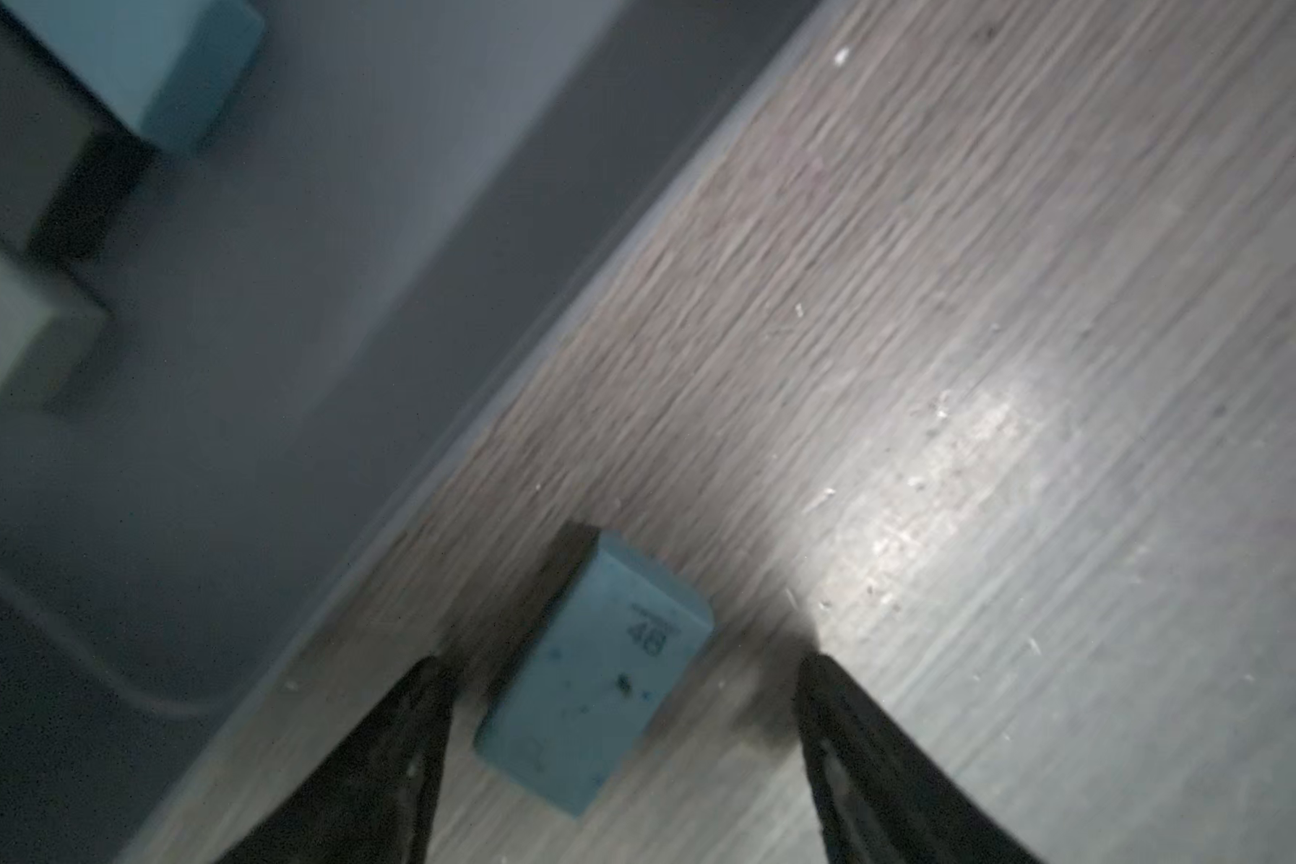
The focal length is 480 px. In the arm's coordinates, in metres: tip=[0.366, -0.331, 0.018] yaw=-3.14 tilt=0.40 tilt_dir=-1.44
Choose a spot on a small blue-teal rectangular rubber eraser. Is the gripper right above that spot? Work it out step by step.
Small blue-teal rectangular rubber eraser: pixel (596, 672)
Spot straight below the gripper: (615, 688)
Error right in the picture ≈ -0.002 m
Error up in the picture ≈ 0.009 m
Picture right, in the arm's axes = (cos(yaw), sin(yaw)) = (cos(-3.14), sin(-3.14)) = (-1.000, -0.002)
Picture up, in the arm's axes = (-sin(yaw), cos(yaw)) = (0.002, -1.000)
Move = error right × picture right + error up × picture up = -0.002 × (-1.000, -0.002) + 0.009 × (0.002, -1.000) = (0.002, -0.009) m
New position = tip + move = (0.366, -0.331) + (0.002, -0.009) = (0.368, -0.340) m
Length of the move = √(0.002² + (-0.009)²) = 0.009 m
Lined up (within 0.02 m)? 0.009 < 0.02, so yes
